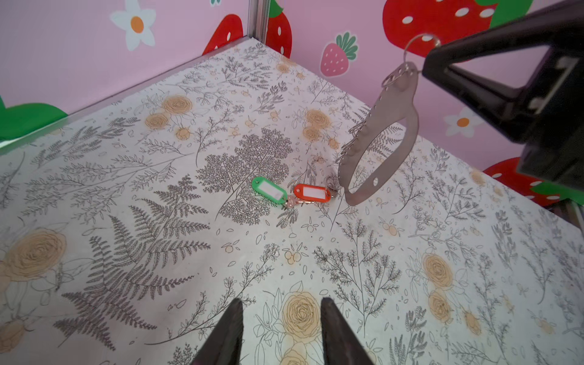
Does the hand's line of travel pass the green tag at pixel (x=269, y=189) at a distance of 1 cm or less? Reply YES or NO.

NO

does the small metal key at pixel (x=290, y=201) fall within 42 cm of gripper tips
Reply YES or NO.

YES

Can you confirm the jaws are lined up with the red tag at pixel (x=311, y=193) to within 3 cm? Reply YES or NO.

NO

